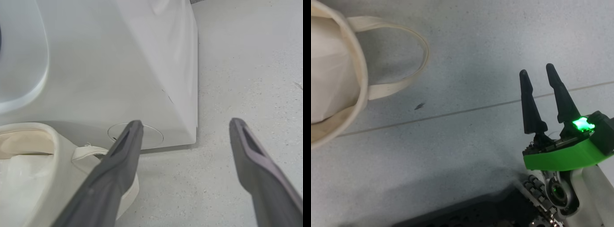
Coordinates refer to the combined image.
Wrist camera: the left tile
Pixel (161, 138) has a depth from the camera of 18 inches.
Given the white front-loading washing machine at (102, 47) and the cloth basket at (64, 171), the farther one from the lens is the cloth basket.
In the comparison between the white cloth at (15, 185) and pixel (252, 182), the closer to the camera is pixel (252, 182).
From the viewpoint of this photo, pixel (105, 7) is 9 inches away.
Taking depth into account, pixel (252, 182) and the cloth basket at (64, 171) are 13 inches apart.
The image puts pixel (205, 65) at a depth of 25 inches.
The distance from the camera to pixel (8, 7) is 10 inches.
Pixel (123, 64) and pixel (131, 29) differ in depth, and the closer of them is pixel (131, 29).
